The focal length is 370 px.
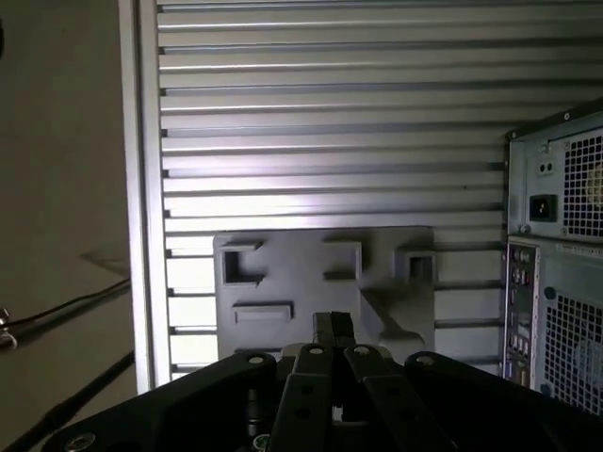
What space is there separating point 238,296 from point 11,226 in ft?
3.865

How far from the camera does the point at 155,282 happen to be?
1.227ft

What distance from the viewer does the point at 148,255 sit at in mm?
375

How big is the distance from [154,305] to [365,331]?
0.214m

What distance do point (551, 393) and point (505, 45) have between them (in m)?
0.314

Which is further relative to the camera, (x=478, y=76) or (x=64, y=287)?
(x=64, y=287)

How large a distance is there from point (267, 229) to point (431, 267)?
0.521 ft

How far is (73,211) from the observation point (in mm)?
1156

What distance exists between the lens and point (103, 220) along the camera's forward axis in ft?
3.786

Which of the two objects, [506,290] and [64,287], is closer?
[506,290]

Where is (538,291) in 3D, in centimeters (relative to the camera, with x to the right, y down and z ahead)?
(20.1, 5.2, 31.3)

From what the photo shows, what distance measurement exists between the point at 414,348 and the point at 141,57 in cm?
35.4

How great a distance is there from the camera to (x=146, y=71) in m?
0.359

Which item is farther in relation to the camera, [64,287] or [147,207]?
[64,287]

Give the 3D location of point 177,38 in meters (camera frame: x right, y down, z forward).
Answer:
(-0.120, -0.186, 0.357)

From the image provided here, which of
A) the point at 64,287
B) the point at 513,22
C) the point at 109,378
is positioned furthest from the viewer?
the point at 64,287

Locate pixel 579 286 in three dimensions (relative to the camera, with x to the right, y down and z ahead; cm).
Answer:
(20.2, 4.1, 26.8)

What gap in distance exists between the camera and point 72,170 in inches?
45.19

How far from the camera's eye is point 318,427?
0.079 meters

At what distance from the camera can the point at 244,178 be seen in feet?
1.200

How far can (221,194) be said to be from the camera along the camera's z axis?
36.8 centimetres

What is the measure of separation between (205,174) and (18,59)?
1.180m

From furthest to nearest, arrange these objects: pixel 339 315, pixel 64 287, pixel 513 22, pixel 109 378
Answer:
1. pixel 64 287
2. pixel 109 378
3. pixel 513 22
4. pixel 339 315
